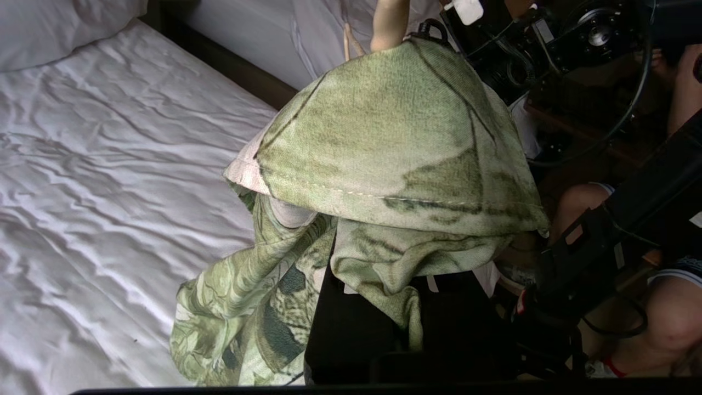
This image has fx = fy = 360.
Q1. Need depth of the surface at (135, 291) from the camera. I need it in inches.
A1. 18.5 in from the camera.

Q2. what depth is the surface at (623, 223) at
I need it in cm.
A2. Maybe 37.6 cm.

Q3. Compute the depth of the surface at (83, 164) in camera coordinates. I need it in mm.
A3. Looks like 604 mm.

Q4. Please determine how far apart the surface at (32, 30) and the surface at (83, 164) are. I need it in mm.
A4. It comes to 397 mm.

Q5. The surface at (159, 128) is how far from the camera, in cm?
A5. Its depth is about 72.4 cm.

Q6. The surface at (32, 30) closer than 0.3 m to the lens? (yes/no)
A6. No.

